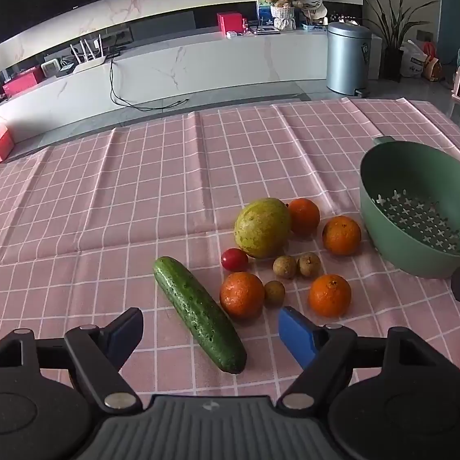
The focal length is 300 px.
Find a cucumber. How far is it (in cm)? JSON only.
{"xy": [207, 322], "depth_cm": 26.5}
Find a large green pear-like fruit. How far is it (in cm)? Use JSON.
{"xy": [261, 230], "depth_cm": 30.3}
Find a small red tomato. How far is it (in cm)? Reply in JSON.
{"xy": [234, 260], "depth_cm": 32.3}
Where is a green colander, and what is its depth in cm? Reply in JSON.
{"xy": [430, 217], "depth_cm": 34.0}
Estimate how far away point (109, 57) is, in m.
1.45
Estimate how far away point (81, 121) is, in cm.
159.5
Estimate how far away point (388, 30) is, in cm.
133.4
